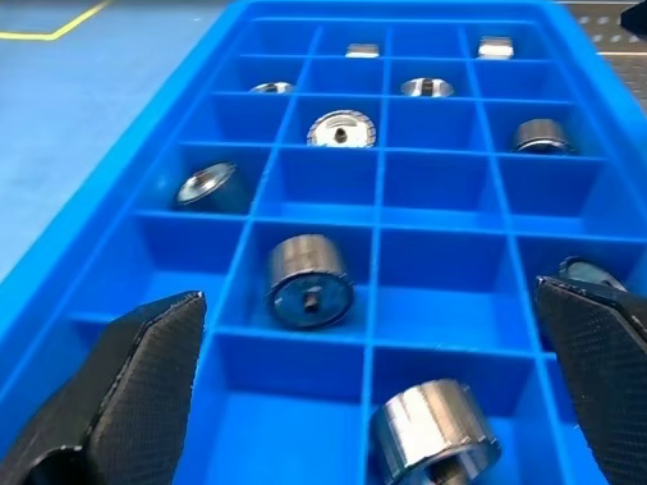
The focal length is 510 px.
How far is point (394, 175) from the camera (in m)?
0.255
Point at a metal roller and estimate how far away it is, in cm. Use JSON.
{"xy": [312, 289], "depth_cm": 20.0}
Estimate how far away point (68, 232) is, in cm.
18.1
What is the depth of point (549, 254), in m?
0.204
